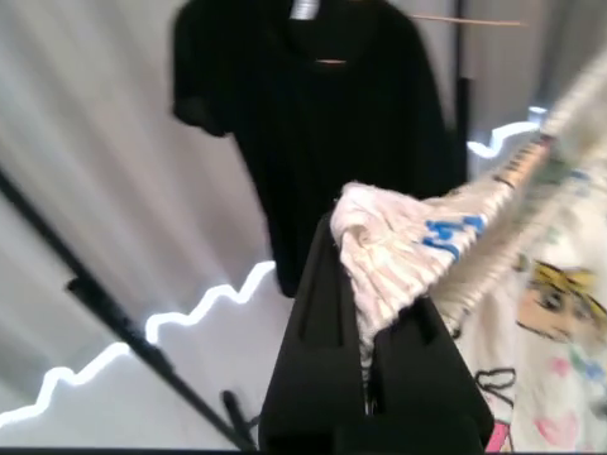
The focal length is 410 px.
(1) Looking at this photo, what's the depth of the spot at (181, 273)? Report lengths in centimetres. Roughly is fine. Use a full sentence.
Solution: The range from the camera to the spot at (181, 273) is 120 centimetres.
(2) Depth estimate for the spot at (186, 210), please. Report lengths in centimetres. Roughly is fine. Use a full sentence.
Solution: Seen from the camera, the spot at (186, 210) lies at a depth of 106 centimetres.
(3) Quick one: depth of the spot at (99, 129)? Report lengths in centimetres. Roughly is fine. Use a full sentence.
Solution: From where the picture was taken, the spot at (99, 129) is about 89 centimetres away.
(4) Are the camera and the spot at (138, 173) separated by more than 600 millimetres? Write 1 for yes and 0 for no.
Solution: 1
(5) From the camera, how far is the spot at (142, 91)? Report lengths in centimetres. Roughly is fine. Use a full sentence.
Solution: Looking through the camera, the spot at (142, 91) is about 86 centimetres away.
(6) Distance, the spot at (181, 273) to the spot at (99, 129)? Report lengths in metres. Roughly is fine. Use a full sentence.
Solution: The straight-line distance between the spot at (181, 273) and the spot at (99, 129) is 0.47 metres.
